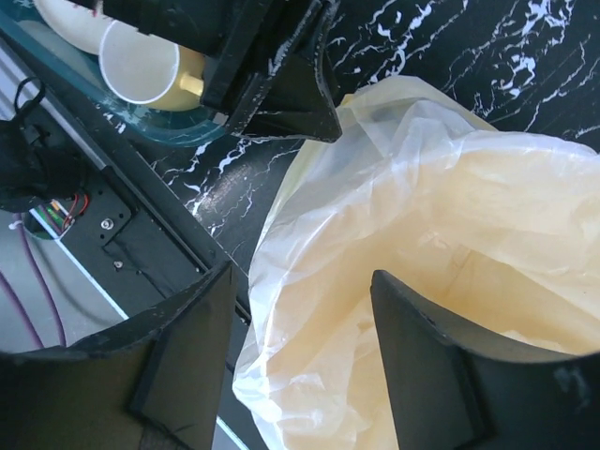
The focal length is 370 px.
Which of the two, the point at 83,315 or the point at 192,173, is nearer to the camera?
the point at 192,173

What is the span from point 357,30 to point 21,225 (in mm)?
500

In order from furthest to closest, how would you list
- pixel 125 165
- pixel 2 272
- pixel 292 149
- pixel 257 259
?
pixel 2 272 → pixel 125 165 → pixel 292 149 → pixel 257 259

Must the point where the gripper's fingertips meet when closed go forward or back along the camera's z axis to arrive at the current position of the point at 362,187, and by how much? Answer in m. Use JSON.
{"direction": "forward", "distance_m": 0.031}

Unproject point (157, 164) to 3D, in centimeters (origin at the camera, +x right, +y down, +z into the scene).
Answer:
(-18.2, -8.0, 45.6)

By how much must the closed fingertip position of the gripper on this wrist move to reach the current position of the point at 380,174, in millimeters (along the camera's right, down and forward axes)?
(39, -46, 29)

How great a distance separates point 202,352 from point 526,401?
0.081 metres

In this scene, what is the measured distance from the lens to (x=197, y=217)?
0.457 m

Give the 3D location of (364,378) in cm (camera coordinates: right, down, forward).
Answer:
(3.7, 9.2, 22.5)

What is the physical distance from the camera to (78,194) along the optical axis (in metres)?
0.461

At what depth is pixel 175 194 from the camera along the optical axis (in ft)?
1.502

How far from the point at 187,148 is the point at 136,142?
6.8cm

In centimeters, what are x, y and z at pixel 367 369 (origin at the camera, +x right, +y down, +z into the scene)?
(4.0, 8.8, 22.8)

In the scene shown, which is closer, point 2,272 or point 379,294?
point 379,294

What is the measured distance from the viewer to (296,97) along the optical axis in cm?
21.9

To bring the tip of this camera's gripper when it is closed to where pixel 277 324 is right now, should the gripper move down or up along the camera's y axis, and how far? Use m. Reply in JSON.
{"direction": "down", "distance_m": 0.031}

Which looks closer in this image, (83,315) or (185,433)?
(185,433)

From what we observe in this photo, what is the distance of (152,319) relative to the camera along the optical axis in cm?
9.1

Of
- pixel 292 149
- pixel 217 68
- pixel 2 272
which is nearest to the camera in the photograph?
pixel 217 68

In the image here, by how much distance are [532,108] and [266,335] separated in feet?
1.217

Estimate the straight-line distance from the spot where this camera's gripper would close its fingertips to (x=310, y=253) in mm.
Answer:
41

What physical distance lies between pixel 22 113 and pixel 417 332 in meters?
0.555

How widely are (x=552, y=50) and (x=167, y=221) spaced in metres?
0.473

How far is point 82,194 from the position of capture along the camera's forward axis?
18.21 inches

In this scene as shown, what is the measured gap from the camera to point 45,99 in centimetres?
46.4

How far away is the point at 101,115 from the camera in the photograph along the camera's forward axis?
459 millimetres

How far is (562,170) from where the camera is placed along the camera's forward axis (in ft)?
0.558
